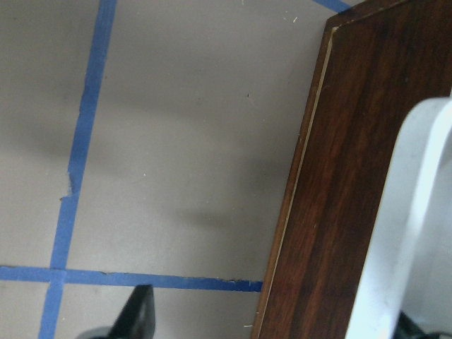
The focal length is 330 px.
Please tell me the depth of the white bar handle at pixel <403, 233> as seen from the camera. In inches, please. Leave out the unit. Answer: 5.0
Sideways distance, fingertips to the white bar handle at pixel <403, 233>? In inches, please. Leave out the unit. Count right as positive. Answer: 2.3
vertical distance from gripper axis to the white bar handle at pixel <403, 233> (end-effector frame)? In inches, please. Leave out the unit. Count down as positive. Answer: -1.4
